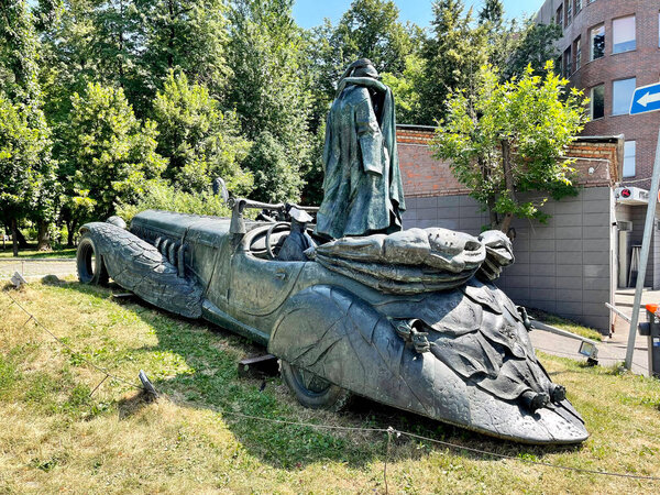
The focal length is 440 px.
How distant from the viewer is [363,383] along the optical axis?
10.3 ft

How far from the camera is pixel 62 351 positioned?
4633 millimetres

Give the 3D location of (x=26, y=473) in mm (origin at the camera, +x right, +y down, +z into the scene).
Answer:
(-1947, 1452, 2795)

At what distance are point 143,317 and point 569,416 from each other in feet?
17.1

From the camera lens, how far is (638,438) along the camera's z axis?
3.36 metres

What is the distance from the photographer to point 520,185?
9.01m

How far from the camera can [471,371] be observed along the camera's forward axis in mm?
2998

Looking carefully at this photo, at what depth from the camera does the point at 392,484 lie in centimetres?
268

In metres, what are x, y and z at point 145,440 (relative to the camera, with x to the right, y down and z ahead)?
(-1.32, 1.39, 3.13)

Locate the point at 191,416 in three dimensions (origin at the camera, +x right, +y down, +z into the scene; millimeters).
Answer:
(-1100, 1345, 3467)

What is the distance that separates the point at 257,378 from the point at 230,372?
0.35m

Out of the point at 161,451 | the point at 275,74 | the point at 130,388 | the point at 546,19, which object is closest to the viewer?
the point at 161,451

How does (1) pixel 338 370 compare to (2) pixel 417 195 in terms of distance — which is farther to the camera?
(2) pixel 417 195

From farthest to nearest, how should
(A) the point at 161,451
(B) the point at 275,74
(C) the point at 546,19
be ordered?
1. (C) the point at 546,19
2. (B) the point at 275,74
3. (A) the point at 161,451

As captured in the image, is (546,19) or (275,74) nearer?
(275,74)

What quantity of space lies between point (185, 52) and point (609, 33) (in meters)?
19.0

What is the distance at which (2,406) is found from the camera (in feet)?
12.0

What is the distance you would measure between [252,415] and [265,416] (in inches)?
4.8

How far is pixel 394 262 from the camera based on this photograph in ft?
10.7

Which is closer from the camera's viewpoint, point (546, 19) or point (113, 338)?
point (113, 338)

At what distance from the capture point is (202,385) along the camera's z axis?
4.13 meters

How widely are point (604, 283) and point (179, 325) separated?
7952 millimetres

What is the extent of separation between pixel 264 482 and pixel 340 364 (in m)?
0.94
